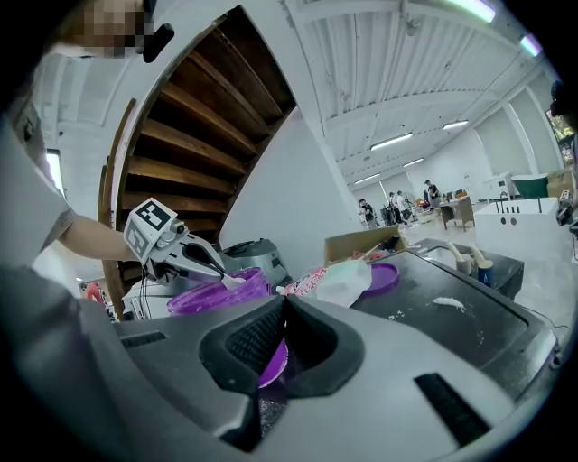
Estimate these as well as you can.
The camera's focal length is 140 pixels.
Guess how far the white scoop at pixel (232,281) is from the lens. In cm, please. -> I'd estimate 23.7cm.
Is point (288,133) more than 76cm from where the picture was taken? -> Yes
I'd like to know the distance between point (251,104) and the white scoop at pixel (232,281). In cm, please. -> I'd say 164.9cm.
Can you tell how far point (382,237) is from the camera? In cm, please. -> Estimated at 87.6cm.
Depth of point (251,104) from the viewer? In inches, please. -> It's 42.9in away.
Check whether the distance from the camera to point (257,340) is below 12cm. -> Yes
